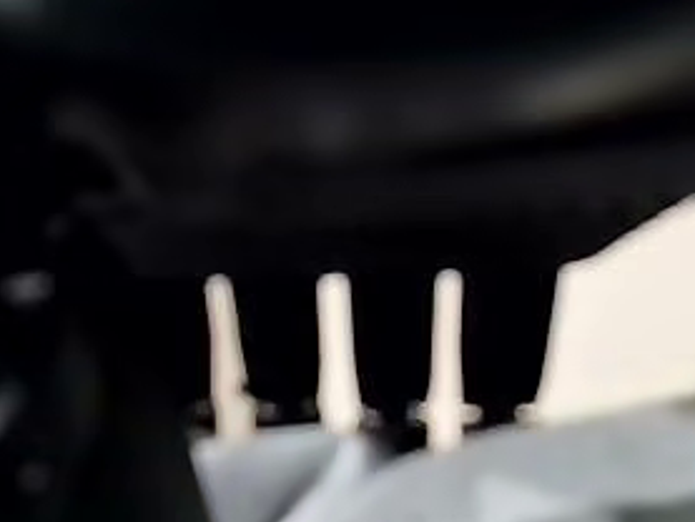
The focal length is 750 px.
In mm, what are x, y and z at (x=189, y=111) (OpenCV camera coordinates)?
(-10, -9, 52)

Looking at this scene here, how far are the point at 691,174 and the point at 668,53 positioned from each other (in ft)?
0.041

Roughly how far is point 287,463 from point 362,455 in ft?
0.044

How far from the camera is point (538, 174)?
0.195 ft

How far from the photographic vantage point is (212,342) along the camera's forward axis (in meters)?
0.121

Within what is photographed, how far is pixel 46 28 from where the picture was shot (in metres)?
0.048

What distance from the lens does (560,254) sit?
0.082m

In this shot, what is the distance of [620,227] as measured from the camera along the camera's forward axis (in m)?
0.076

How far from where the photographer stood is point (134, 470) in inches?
2.35

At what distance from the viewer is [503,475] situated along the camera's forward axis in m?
0.113

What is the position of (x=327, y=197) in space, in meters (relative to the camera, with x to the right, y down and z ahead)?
(-0.001, -0.005, 0.059)

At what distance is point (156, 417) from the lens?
63 millimetres

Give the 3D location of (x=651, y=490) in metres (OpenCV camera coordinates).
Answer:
(0.046, 0.034, 0.107)

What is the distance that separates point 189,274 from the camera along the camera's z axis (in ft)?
0.244
